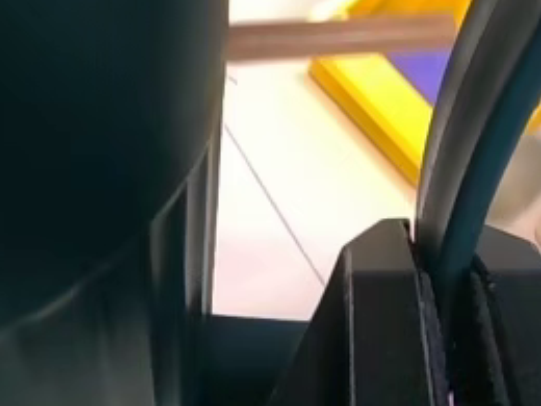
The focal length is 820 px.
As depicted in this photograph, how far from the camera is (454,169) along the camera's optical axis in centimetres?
7.6

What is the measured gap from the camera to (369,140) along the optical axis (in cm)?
48.3

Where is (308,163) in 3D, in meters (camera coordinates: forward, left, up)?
(0.444, -0.021, 0.021)

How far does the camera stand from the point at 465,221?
77 millimetres

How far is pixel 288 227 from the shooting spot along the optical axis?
0.399 m

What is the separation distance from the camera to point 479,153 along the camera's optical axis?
7.2 centimetres

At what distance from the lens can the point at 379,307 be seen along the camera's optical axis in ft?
0.238

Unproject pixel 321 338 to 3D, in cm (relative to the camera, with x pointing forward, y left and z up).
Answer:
(7.3, -0.5, -1.2)

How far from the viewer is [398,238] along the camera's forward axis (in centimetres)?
8.5

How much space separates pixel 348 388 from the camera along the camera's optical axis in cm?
6.5

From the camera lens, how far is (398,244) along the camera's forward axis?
8.3cm
